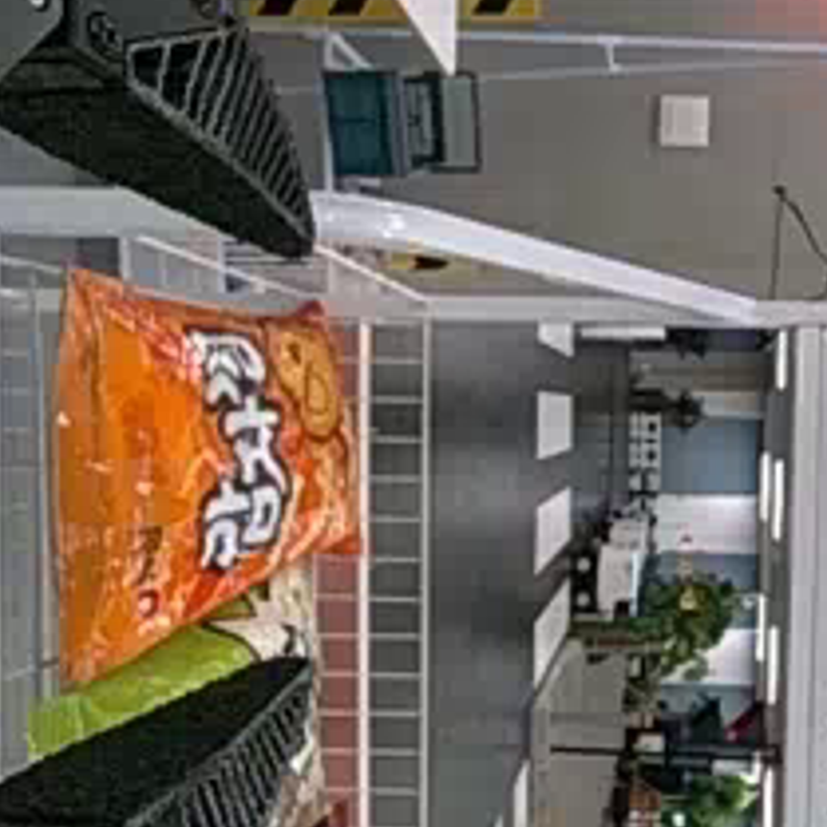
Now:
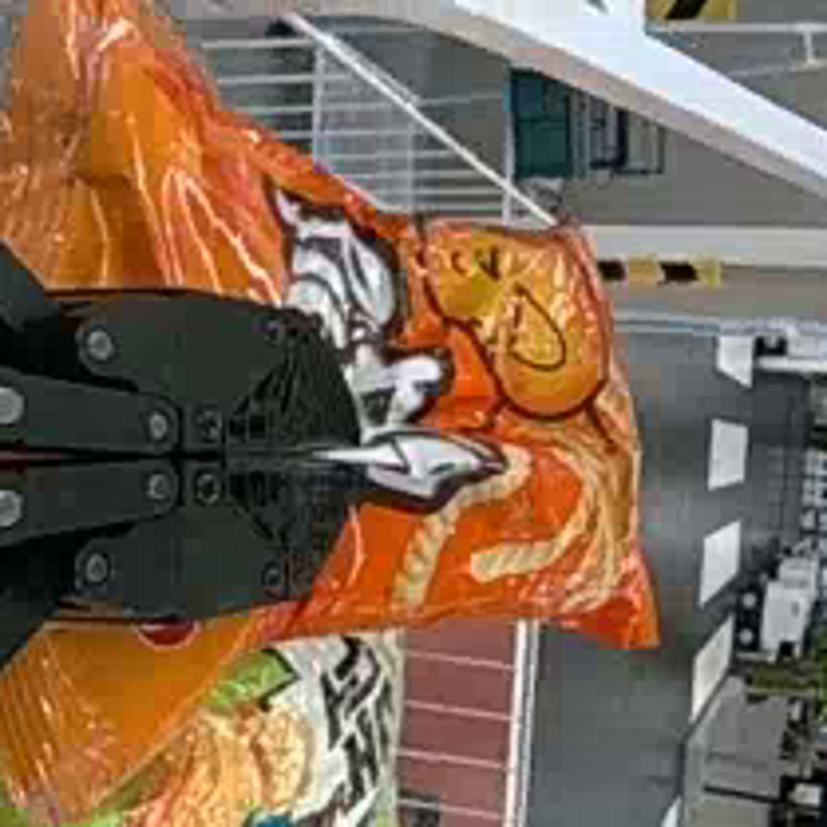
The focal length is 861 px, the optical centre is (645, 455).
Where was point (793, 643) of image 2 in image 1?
[628, 601]
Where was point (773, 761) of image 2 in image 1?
[616, 716]
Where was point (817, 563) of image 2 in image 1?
[646, 523]
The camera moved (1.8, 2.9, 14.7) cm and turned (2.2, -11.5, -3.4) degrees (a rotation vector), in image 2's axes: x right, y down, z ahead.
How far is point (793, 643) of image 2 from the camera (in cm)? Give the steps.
Match in image 1: (628, 601)
Lens distortion: small
Without the rotation = (628, 601) rotated by (-2.2, 11.5, 3.4) degrees = (793, 642)
Disparity in y = 642 - 643 = -1 px, too small to triangulate
Depth ≈ 824.2 cm
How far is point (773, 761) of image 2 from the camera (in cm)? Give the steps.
Match in image 1: (616, 716)
Lens distortion: small
Without the rotation = (616, 716) rotated by (-2.2, 11.5, 3.4) degrees = (774, 759)
Disparity in y = 759 - 761 = -2 px, too small to triangulate
Depth ≈ 716.7 cm
